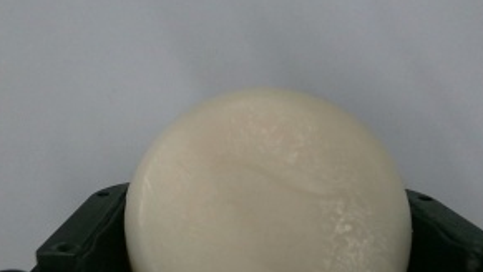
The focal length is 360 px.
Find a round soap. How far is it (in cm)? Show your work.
Position in the image: (268, 214)
Edges: (126, 231), (410, 231)
Apparent size = 410 − 126 = 284 px
Actual size ≈ 5.8 cm
Distance from the camera = focal length × actual size ÷ apparent size = 360 × 5.8 ÷ 284 = 7.4 cm
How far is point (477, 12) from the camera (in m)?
0.127
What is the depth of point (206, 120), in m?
0.078
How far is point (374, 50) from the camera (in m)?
0.123
